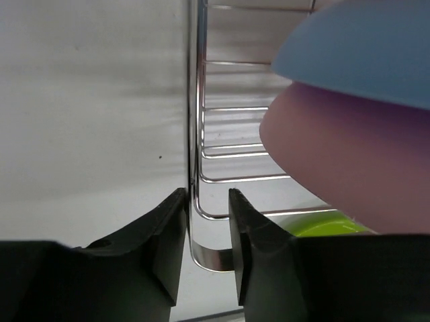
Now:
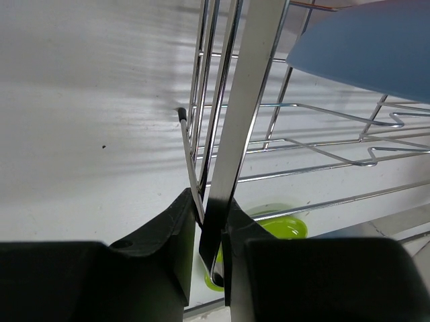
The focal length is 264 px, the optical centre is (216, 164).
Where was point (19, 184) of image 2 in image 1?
[103, 189]
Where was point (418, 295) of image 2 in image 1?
on the gripper
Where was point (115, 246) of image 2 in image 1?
on the gripper
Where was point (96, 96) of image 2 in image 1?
[148, 119]
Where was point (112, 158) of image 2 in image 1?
[167, 166]
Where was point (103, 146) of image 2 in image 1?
[159, 157]
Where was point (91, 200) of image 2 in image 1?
[155, 202]
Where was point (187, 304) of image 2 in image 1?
on the gripper
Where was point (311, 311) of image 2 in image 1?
on the gripper
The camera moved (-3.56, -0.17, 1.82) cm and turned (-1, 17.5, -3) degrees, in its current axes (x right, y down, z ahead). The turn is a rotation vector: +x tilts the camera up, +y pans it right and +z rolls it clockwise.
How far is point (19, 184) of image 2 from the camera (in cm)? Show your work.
Same point in image 1: (103, 189)
Lens distortion: small
Without the rotation = (103, 189) rotated by (1, -17.5, 3) degrees = (-12, 180)
Parallax in x = -12 - 19 = -31 px
Pixels from centre = -12 - 216 = -228 px
Depth = (focal length × move right - pixels from centre × move ahead) / parallax = (264 × (-3.56) - (-228) × 1.82) / (-31) = (-939.84 - (-414.96)) / (-31) = -524.88 / (-31) = 16.9 cm
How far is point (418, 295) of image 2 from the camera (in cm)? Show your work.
Same point in image 1: it moves with the camera, so can't triangulate
Depth ≈ 3.0 cm
